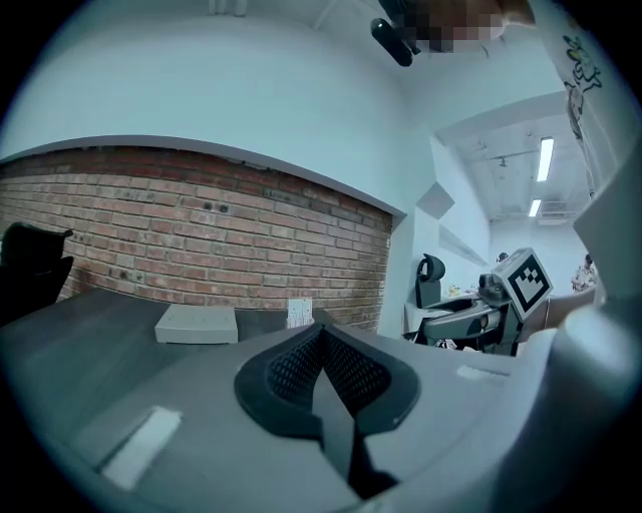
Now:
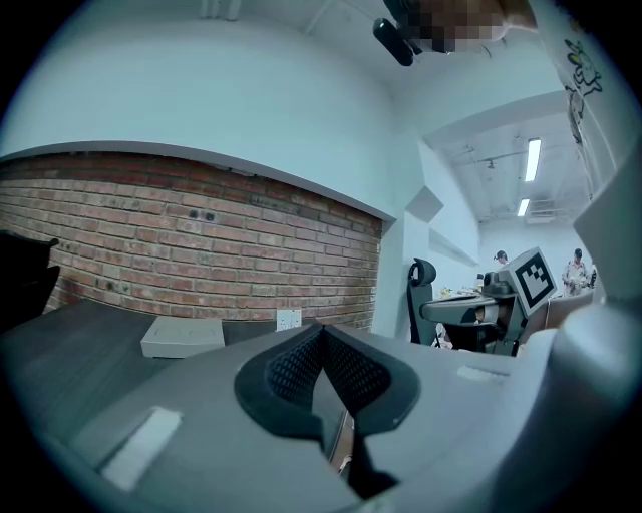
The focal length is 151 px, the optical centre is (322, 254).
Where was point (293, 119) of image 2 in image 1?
[305, 114]
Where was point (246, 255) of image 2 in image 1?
[258, 247]
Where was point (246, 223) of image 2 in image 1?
[259, 215]
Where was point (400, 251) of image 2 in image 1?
[410, 247]
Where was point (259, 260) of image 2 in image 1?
[271, 251]
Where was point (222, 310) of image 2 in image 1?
[234, 298]
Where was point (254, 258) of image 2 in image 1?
[266, 249]
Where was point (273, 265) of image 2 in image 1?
[284, 256]
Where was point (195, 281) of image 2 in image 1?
[208, 270]
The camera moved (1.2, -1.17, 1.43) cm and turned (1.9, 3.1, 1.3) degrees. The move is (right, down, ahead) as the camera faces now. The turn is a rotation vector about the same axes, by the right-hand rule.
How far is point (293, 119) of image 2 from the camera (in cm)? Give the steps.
In image 1: (305, 114)
Lens distortion: too large to triangulate
Estimated depth ≈ 57.0 cm
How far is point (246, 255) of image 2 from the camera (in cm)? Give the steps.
In image 1: (258, 247)
Lens distortion: small
Corrected for the turn = (258, 247) rotated by (-1.9, -3.1, -1.3) degrees = (248, 253)
Disparity in x = 248 - 246 = 2 px, too small to triangulate
Estimated depth ≈ 62.3 cm
